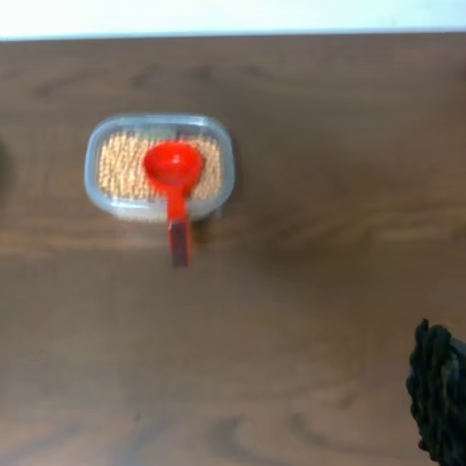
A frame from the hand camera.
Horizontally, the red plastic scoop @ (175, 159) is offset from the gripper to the left.
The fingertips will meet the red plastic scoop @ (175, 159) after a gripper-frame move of 0.012 m to the left, 0.061 m down and 0.397 m forward.
